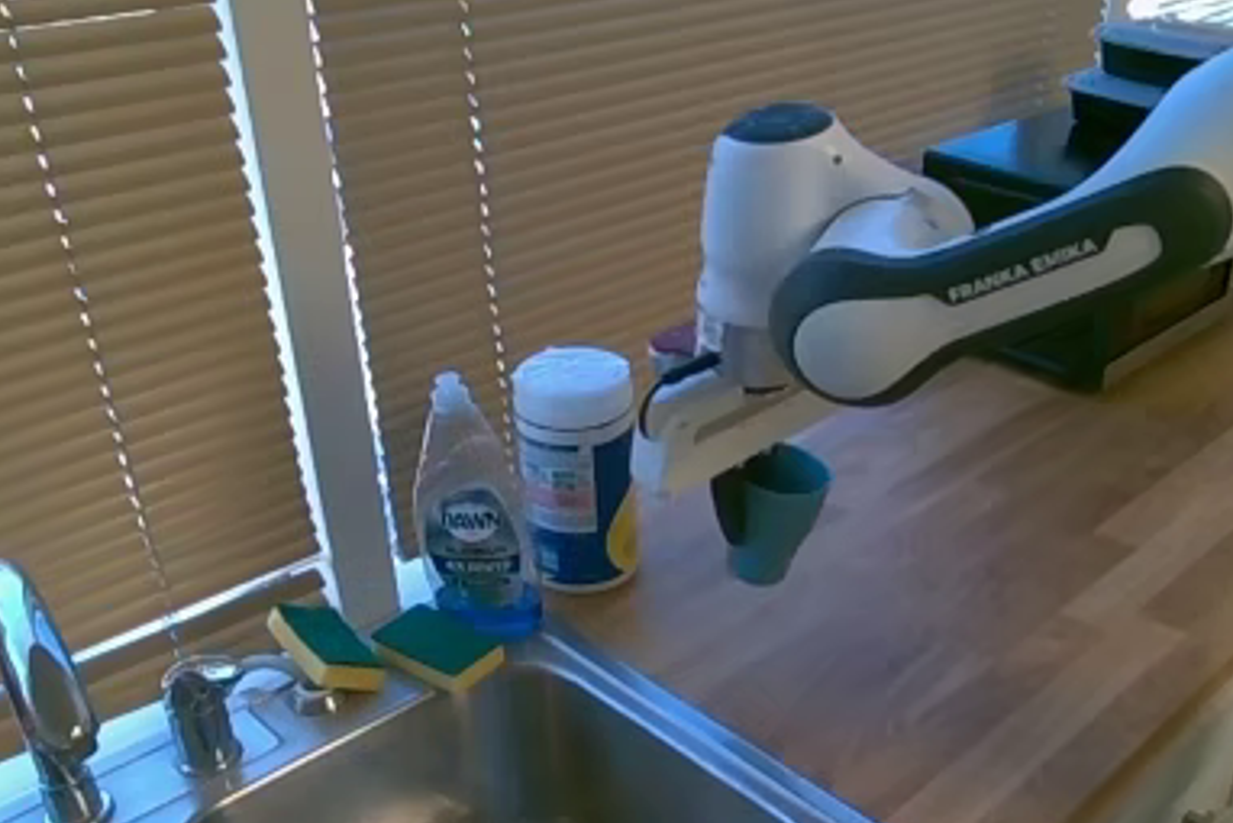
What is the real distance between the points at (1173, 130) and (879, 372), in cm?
19.9
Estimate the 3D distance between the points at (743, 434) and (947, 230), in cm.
21.6
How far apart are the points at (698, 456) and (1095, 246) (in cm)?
32.5
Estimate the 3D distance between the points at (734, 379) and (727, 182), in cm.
14.0
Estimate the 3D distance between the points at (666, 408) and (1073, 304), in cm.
28.7
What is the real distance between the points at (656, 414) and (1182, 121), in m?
0.371
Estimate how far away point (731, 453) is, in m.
0.936
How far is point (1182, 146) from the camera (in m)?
0.669
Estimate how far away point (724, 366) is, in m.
0.888
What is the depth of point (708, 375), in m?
0.895
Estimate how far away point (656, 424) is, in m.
0.884
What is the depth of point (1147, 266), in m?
0.683
